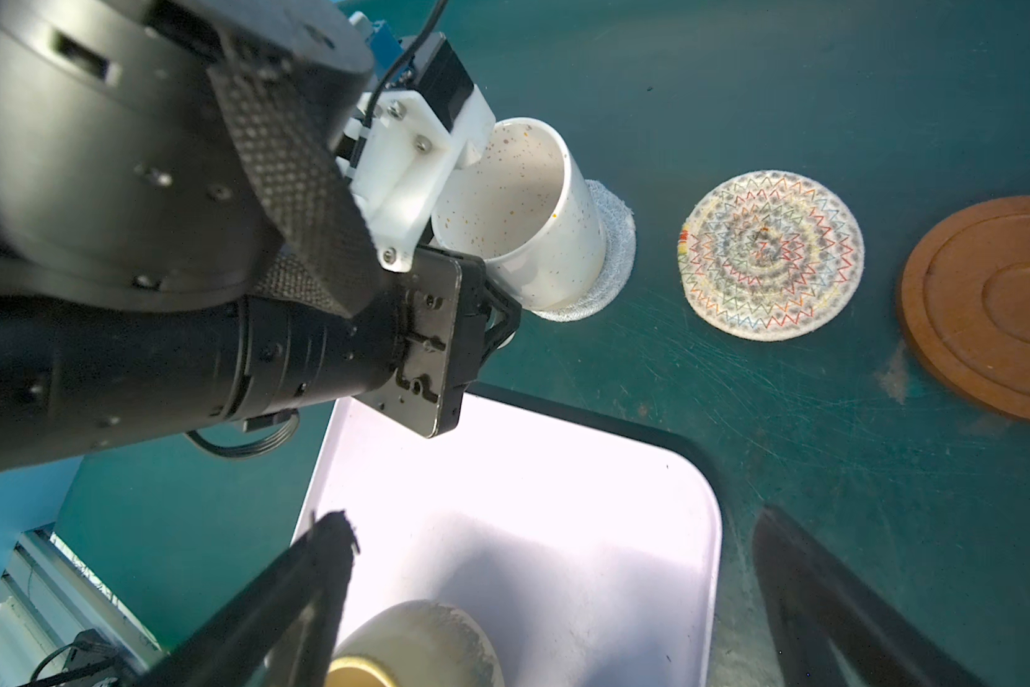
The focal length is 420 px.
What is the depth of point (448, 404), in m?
0.157
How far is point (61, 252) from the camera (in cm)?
7.6
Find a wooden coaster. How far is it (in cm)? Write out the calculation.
Location: (1016, 287)
Opposite edges: (1016, 197), (1016, 416)
Span in pixels = 416 - 197 = 219 px
Physical span ≈ 10.8 cm
Distance = focal length · physical span / span in pixels = 420 · 10.8 / 219 = 20.7 cm
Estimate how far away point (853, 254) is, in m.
0.246
